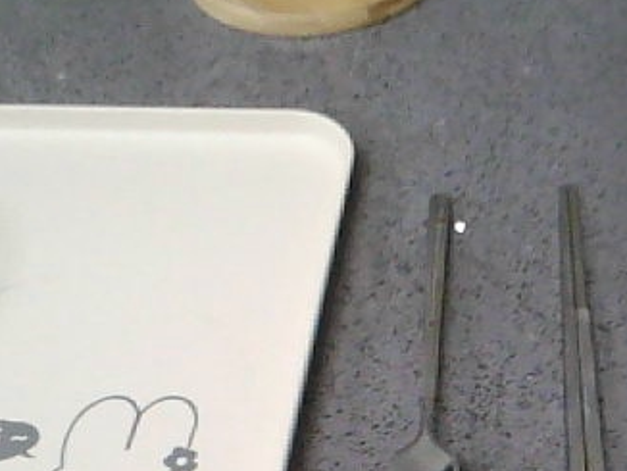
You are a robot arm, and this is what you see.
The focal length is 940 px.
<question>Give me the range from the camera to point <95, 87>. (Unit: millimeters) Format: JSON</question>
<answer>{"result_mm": 510}</answer>
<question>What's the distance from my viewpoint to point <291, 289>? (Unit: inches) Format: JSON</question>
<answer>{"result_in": 15.4}</answer>
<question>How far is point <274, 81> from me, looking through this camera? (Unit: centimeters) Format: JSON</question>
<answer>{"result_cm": 49.4}</answer>
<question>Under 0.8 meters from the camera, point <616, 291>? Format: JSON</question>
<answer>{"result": true}</answer>
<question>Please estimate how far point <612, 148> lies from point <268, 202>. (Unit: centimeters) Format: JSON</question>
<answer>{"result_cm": 15.8}</answer>
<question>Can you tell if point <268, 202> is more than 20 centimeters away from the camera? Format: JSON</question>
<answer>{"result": true}</answer>
